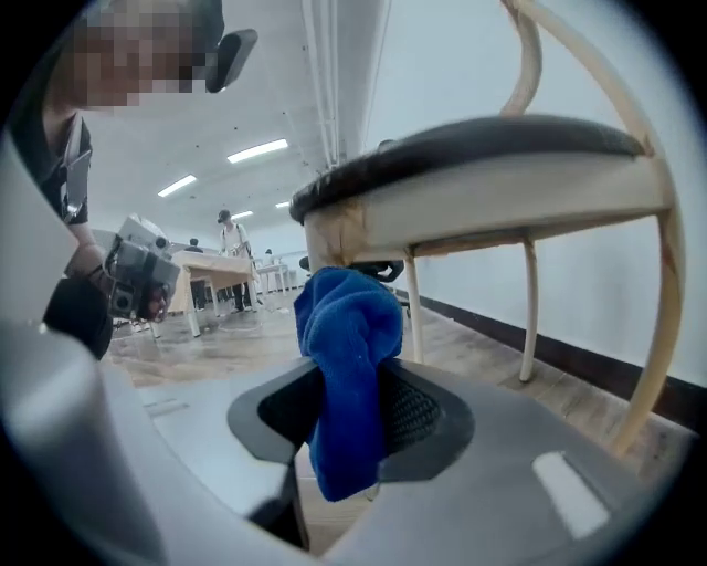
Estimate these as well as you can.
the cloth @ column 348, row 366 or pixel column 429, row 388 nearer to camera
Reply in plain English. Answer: Pixel column 429, row 388, by the look of it.
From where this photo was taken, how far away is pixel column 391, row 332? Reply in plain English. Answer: Depth: 9.8 centimetres.
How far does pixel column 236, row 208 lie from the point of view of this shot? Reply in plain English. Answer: That's 484.9 centimetres.
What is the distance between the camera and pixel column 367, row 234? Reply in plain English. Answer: Approximately 11.0 centimetres.
